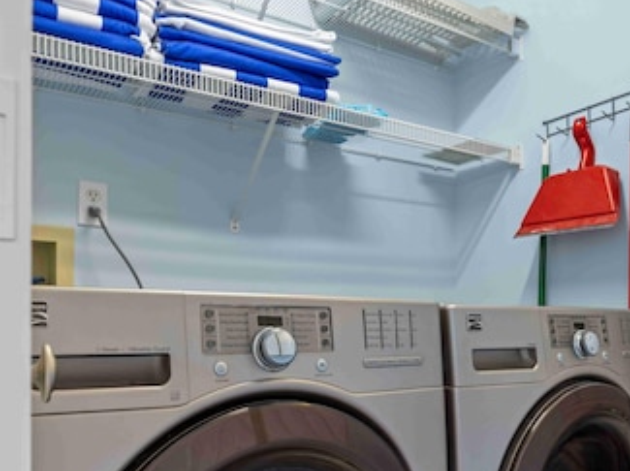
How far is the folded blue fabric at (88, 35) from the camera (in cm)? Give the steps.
Opposite edges: (32, 23), (144, 49)
Physical size ≈ 24.7 cm
Size in pixels = √((144 − 32)² + (49 − 23)²) = 115 px
Focal length ≈ 610 px
Distance = focal length × physical size / size in pixels = 610 × 24.7 / 115 = 131.0 cm
